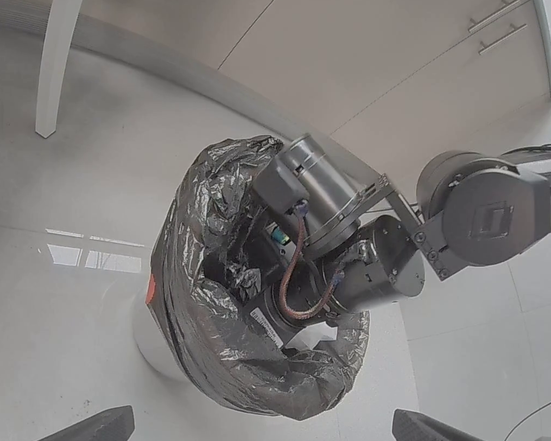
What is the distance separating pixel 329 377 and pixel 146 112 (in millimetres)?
600

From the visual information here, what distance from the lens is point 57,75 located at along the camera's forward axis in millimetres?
310

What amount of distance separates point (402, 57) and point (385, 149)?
337 mm

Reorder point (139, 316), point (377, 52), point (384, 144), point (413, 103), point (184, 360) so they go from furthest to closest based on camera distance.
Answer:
point (384, 144)
point (413, 103)
point (377, 52)
point (139, 316)
point (184, 360)

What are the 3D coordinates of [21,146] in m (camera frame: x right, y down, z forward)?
(-0.399, -0.138, 0.349)

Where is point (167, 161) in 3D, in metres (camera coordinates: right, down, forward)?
(-0.212, -0.123, 0.539)

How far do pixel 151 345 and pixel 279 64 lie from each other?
62.0 cm

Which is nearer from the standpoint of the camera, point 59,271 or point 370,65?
point 59,271

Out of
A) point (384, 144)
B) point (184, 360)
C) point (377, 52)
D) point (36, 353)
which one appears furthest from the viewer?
point (384, 144)

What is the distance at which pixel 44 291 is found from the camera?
0.291 meters

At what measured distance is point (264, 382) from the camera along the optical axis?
0.174m

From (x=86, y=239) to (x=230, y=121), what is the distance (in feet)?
1.654

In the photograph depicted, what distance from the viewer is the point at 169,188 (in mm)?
511

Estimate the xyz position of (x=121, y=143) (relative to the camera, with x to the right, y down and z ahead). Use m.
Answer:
(-0.283, -0.154, 0.485)

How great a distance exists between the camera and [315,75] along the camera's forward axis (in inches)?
25.60

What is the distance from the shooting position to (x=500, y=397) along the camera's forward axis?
59.2 cm

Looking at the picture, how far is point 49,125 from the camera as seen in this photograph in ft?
1.222

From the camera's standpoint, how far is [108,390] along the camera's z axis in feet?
0.932

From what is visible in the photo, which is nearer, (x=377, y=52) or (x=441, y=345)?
(x=377, y=52)

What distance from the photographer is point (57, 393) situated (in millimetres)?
240

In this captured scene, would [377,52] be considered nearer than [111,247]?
No

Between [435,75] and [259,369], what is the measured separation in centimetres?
80.7

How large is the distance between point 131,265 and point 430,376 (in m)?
0.948
